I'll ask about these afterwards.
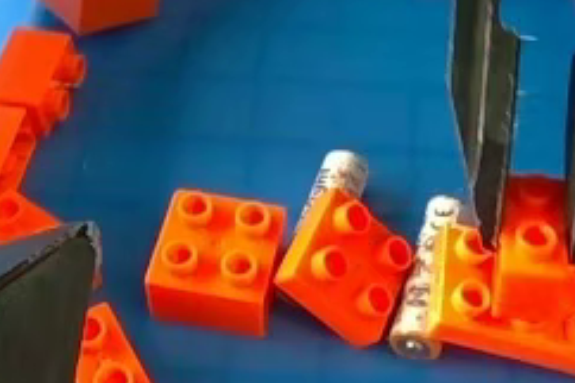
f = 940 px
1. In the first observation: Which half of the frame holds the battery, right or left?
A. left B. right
B
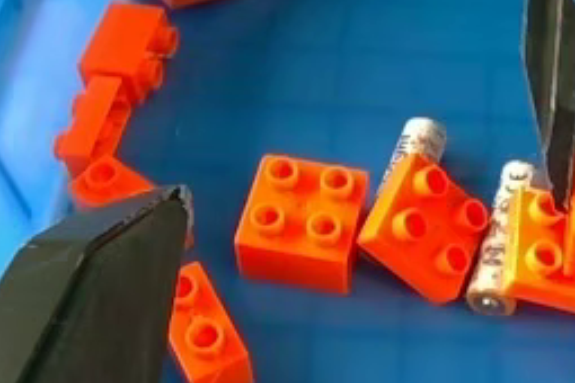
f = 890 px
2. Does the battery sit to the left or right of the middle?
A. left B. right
B
